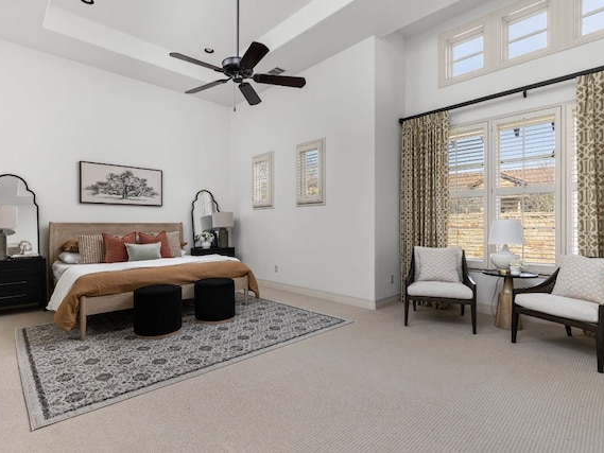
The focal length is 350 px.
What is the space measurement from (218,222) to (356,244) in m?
2.79

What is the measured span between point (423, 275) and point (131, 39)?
5.31 meters

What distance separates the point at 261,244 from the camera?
6519mm

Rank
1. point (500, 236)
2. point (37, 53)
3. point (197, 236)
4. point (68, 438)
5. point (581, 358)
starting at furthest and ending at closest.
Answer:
1. point (197, 236)
2. point (37, 53)
3. point (500, 236)
4. point (581, 358)
5. point (68, 438)

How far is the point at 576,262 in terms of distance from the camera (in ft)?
10.9

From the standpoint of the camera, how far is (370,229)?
478 cm

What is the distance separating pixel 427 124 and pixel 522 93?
1.11 meters

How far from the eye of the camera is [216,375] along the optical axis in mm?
2638

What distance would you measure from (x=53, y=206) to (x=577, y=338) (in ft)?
22.1

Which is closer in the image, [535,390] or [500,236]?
[535,390]

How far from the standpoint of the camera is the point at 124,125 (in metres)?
5.69

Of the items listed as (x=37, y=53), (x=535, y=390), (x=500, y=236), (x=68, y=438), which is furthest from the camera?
(x=37, y=53)

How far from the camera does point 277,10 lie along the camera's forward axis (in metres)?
4.48

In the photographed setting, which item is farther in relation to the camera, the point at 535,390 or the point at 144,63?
the point at 144,63

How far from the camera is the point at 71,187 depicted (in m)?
5.20

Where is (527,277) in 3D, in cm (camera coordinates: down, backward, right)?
(53, -371, 236)

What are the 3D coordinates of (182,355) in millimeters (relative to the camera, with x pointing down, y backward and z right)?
(1127, -2982, -1046)

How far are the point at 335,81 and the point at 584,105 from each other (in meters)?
3.01

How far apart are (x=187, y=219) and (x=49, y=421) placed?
15.5 feet

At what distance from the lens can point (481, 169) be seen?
451 cm

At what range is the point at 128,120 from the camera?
5.74 meters

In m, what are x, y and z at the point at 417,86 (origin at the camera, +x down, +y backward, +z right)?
(-2.04, -5.08, 1.68)

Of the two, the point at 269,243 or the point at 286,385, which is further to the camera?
the point at 269,243
